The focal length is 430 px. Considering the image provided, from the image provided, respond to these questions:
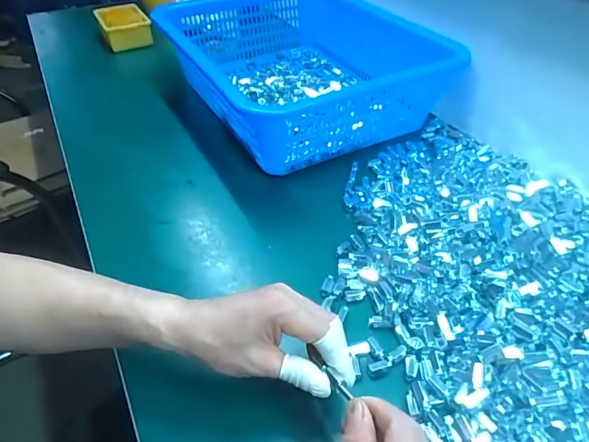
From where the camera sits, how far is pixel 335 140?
0.62m

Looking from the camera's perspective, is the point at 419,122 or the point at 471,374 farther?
the point at 419,122

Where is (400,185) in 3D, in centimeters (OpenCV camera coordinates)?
(14.1, -4.8, 57.6)

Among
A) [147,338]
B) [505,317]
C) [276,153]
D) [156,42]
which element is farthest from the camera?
[156,42]

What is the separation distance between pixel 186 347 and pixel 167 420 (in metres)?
0.09

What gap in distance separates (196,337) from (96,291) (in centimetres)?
10.2

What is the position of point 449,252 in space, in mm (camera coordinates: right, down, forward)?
(162, 33, 453)

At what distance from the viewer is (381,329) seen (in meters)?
0.42

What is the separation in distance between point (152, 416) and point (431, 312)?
0.889 ft

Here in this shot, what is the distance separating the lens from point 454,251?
1.477 feet

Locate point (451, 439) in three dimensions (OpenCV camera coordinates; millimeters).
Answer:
(126, 176, 350)

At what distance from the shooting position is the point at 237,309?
1.085 feet

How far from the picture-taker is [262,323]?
32.1 centimetres

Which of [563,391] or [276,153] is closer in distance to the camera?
[563,391]

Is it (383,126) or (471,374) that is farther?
(383,126)

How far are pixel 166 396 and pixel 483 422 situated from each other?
27.0 cm

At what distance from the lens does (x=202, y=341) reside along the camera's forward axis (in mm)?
325

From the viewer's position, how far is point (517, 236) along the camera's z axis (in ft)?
1.47

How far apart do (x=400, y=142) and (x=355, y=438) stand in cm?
49.3

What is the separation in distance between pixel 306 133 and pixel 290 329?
321 millimetres

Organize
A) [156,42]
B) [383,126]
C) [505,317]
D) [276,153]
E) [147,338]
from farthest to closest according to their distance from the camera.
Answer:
[156,42], [383,126], [276,153], [505,317], [147,338]

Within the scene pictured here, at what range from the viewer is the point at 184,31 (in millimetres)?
853

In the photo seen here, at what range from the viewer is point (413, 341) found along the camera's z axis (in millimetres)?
404
